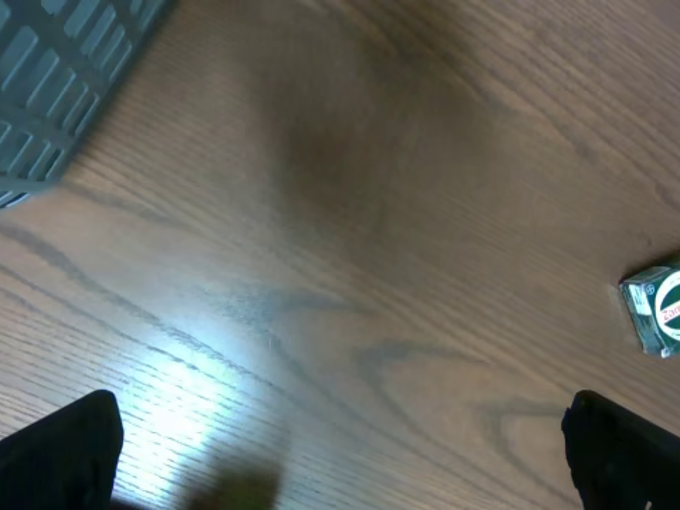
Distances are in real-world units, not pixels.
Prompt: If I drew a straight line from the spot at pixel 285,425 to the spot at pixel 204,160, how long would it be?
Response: 0.198 m

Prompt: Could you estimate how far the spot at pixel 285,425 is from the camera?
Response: 0.333 m

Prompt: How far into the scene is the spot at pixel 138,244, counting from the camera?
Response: 0.316 m

